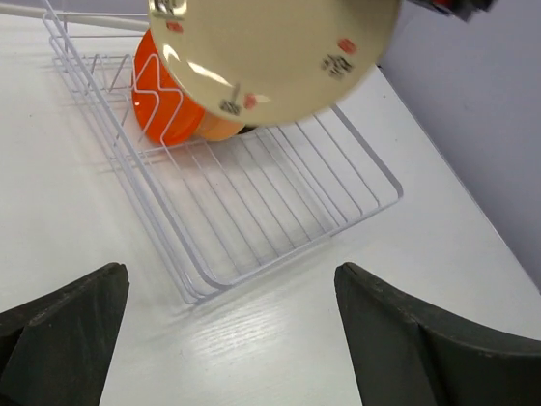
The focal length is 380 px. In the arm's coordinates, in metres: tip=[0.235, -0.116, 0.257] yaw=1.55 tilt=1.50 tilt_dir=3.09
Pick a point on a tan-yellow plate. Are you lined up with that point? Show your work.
Tan-yellow plate: at (264, 56)
Spot straight below the gripper: (136, 389)
Error right in the image: about 0.021 m
Error up in the image: about 0.161 m
Image right, in the arm's axes = (cos(yaw), sin(yaw)) = (cos(1.55), sin(1.55)) = (0.021, 1.000)
Image up, in the arm's axes = (-sin(yaw), cos(yaw)) = (-1.000, 0.021)
Move = error right * image right + error up * image up = 0.021 * (0.021, 1.000) + 0.161 * (-1.000, 0.021) = (-0.161, 0.024) m
Target = tip + move = (0.235, -0.116) + (-0.161, 0.024) = (0.074, -0.092) m
Distance to move = sqrt((-0.161)^2 + 0.024^2) = 0.163 m
Lined up (within 0.02 m)? 0.163 >= 0.02, so no
